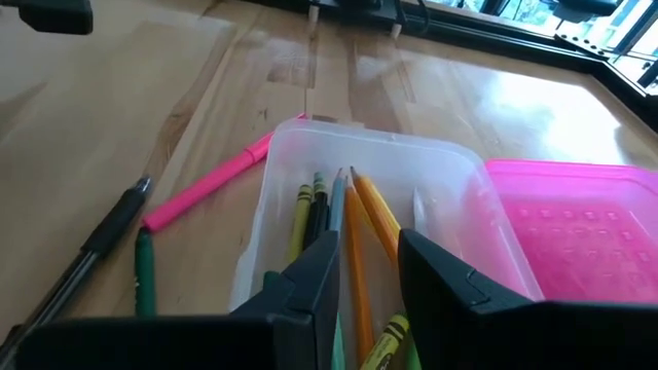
The planar move that aligns the end effector with the green marker @ (x=144, y=272) is 10 cm left and 4 cm down.
From the hand's current position, the pink pen @ (x=211, y=185) is to the left.
The lateral offset of the black pen @ (x=103, y=242) from the gripper fingertips is 12 cm left.
The approach-axis offset between the TCP and the black pen @ (x=103, y=242) is 4 cm.
The distance from the camera to the pink pen @ (x=211, y=185) comes out to 20 cm.
